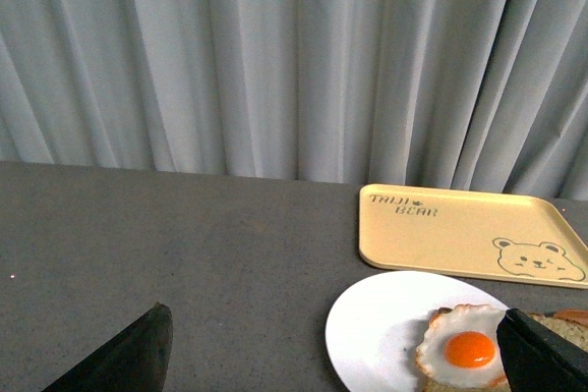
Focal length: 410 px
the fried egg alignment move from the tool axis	5.2 inches to the right and 7.8 inches down
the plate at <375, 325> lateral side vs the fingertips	right
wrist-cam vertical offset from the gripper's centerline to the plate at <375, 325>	8.8 inches down
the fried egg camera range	13.9 inches
